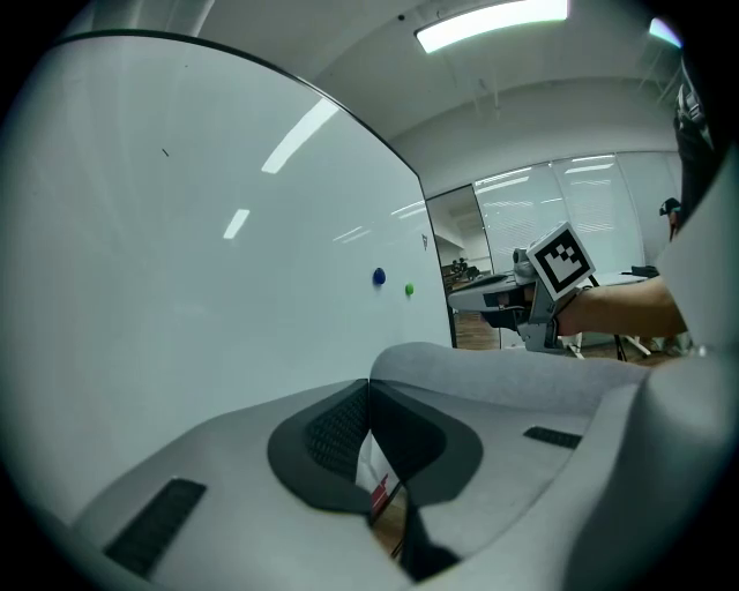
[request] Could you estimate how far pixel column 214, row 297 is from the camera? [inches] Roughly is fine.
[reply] 5in
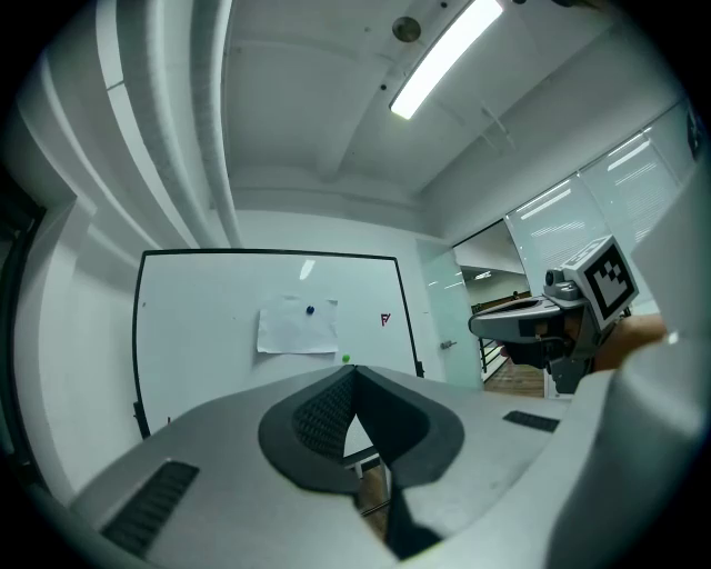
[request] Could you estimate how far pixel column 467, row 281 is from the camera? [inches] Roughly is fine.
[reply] 101in
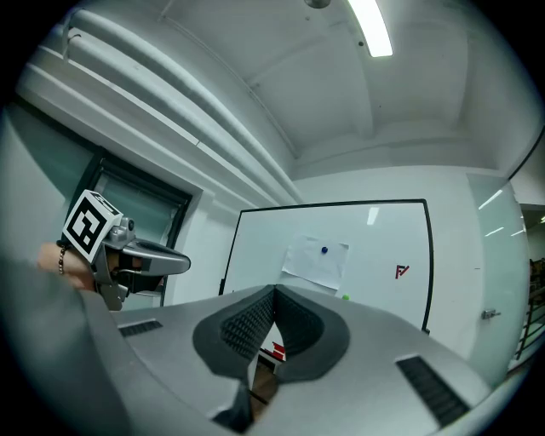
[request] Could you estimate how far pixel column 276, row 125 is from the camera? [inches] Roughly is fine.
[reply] 65in
